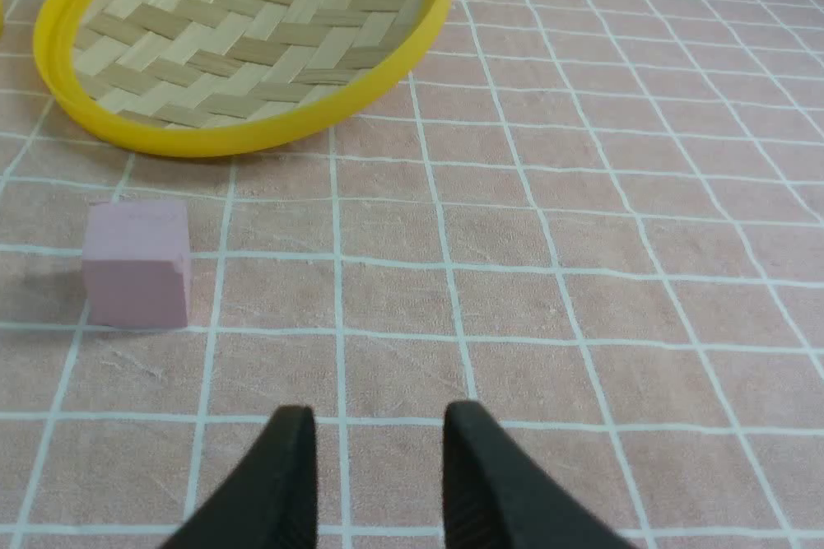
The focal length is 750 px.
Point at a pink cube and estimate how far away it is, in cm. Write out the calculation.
Pixel: (137, 237)
Edges: (136, 201), (136, 328)
Size in pixels = 328 - 201 = 127 px
True size ≈ 4.8 cm
Depth = focal length * true size / size in pixels = 750 * 4.8 / 127 = 28.3 cm
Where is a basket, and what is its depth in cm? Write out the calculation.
Pixel: (213, 53)
Edges: (36, 56), (421, 56)
Size in pixels = 421 - 36 = 385 px
True size ≈ 20.4 cm
Depth = focal length * true size / size in pixels = 750 * 20.4 / 385 = 39.7 cm
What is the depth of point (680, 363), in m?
0.295
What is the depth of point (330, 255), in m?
0.322
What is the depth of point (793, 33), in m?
0.539
